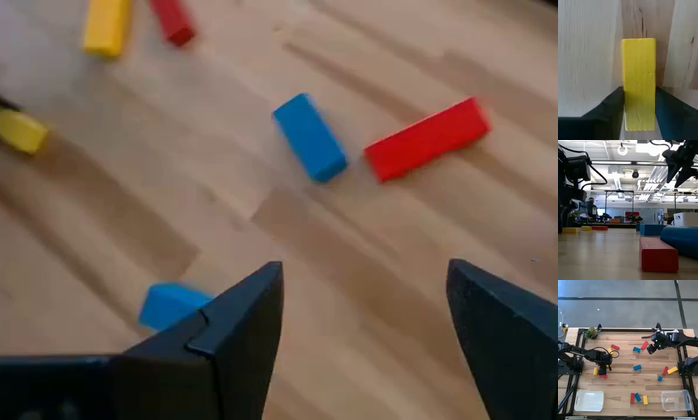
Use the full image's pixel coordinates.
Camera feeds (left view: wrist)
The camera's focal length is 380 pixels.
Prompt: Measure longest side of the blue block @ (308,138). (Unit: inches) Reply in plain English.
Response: Judging from the image, the blue block @ (308,138) is about 2.6 inches long.

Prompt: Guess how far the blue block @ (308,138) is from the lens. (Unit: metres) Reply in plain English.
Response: The camera is separated from the blue block @ (308,138) by 0.279 metres.

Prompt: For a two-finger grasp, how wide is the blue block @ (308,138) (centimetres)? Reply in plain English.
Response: To fit around the blue block @ (308,138), the fingers should spread 3.3 centimetres.

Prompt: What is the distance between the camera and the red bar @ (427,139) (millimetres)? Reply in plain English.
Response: The depth of the red bar @ (427,139) is 281 millimetres.

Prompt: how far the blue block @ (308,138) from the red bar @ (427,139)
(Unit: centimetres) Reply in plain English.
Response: In the real scene, the blue block @ (308,138) and the red bar @ (427,139) are separated by 8.8 centimetres, point to point.

